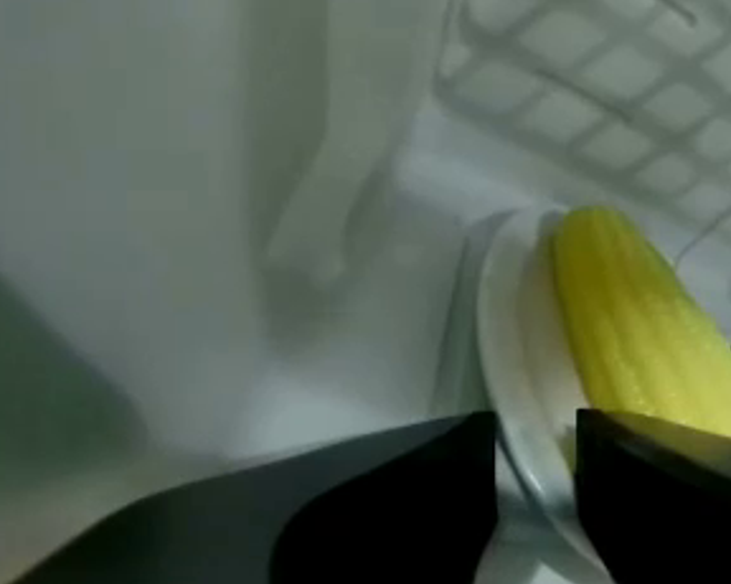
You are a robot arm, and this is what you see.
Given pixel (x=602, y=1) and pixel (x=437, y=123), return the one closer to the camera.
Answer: Pixel (x=602, y=1)
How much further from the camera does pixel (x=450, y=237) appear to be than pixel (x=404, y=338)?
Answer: Around 36 mm
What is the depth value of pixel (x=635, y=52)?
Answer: Around 125 mm
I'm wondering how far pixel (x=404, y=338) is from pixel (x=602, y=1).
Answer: Around 170 mm
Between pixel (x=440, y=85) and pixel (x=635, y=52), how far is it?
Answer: Around 100 mm
